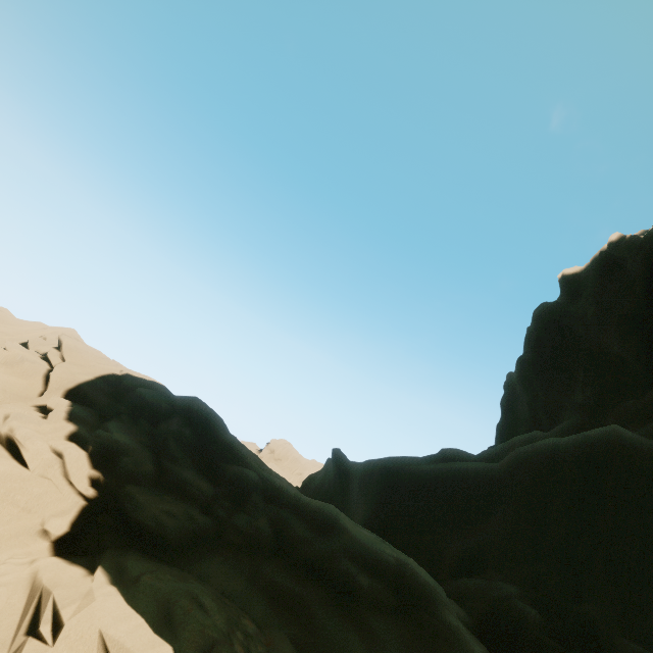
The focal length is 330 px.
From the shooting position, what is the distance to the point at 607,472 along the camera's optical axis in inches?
441

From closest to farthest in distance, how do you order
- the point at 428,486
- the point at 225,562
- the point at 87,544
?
the point at 87,544
the point at 225,562
the point at 428,486

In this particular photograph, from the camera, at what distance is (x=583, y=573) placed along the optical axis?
10.1m

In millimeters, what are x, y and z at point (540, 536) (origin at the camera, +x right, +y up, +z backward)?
(7416, -7275, -11328)

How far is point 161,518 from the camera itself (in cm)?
736

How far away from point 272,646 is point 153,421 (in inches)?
271

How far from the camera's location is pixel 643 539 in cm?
1003

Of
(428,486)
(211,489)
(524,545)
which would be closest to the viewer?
(211,489)

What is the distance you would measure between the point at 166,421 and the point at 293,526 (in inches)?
200

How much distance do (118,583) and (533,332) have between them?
2875 centimetres

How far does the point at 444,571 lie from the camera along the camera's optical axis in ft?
41.2

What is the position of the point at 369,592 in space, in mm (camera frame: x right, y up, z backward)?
(1044, -6398, -7859)

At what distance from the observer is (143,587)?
565 centimetres

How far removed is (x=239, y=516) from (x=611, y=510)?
1182 cm

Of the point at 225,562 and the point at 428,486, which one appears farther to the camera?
the point at 428,486

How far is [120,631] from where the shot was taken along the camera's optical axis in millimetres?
4586

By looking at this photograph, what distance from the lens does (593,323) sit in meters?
20.4

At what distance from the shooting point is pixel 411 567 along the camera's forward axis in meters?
8.78

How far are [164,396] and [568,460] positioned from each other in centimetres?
1509

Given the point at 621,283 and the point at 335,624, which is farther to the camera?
the point at 621,283

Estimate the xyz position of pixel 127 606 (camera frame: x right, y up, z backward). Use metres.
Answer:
(-3.11, -4.37, -5.10)

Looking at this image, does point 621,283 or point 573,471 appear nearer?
point 573,471

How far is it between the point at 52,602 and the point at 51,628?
44cm
